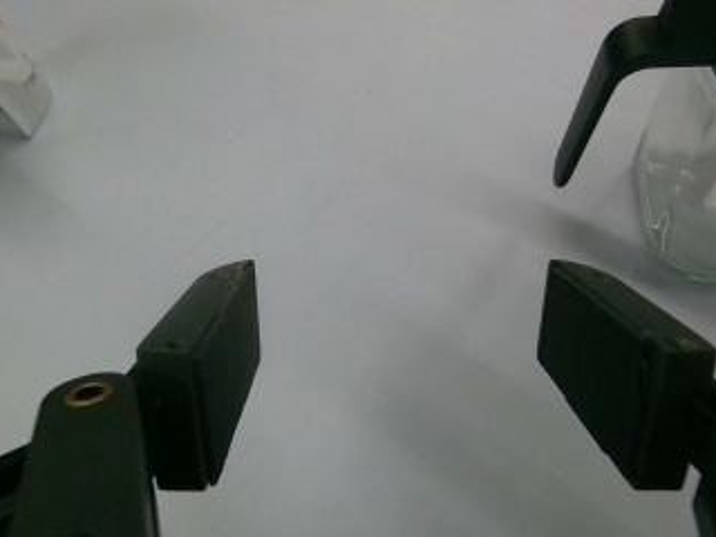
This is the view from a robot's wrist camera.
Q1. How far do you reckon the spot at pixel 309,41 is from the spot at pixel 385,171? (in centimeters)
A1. 13.1 cm

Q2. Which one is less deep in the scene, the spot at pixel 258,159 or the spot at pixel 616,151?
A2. the spot at pixel 616,151

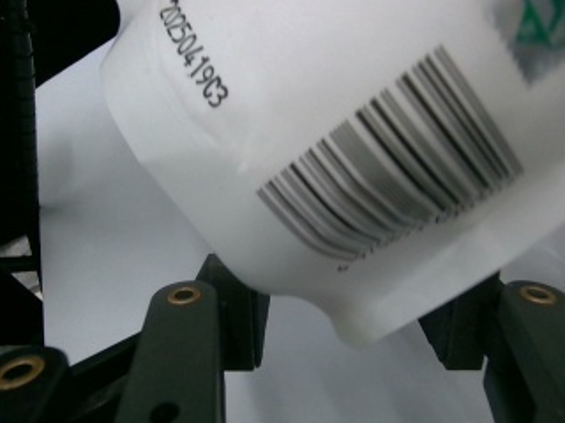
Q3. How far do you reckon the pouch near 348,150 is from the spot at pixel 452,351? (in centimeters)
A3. 5.0 cm

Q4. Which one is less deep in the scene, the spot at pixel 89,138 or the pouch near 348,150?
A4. the pouch near 348,150

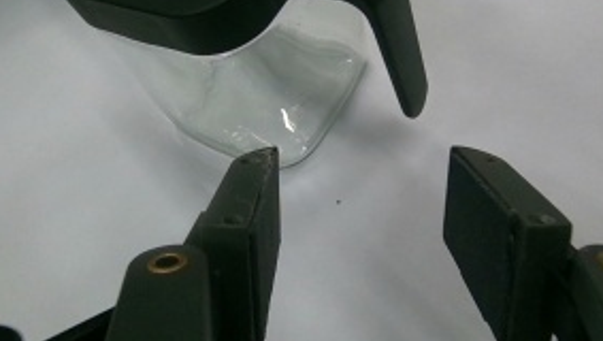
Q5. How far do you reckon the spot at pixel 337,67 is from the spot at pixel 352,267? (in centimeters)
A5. 9.0 cm

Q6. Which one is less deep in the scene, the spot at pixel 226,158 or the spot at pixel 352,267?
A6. the spot at pixel 352,267

